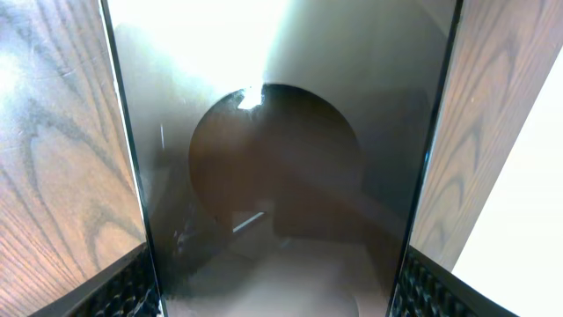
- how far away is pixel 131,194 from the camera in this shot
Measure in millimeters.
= 281
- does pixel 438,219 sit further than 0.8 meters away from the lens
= No.
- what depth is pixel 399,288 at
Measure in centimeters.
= 8.7
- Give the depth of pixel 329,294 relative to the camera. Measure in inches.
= 3.7
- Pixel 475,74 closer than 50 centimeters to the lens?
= Yes.
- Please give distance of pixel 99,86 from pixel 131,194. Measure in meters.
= 0.110
